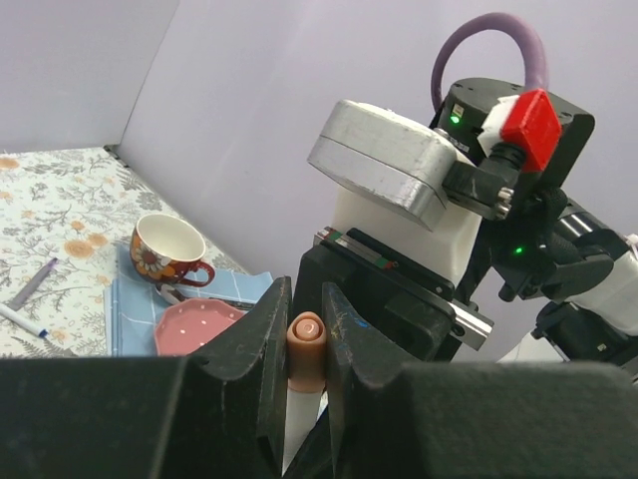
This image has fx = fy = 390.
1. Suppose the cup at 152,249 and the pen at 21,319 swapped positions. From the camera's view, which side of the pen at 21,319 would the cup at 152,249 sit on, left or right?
left
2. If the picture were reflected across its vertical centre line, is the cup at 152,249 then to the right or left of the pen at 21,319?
left
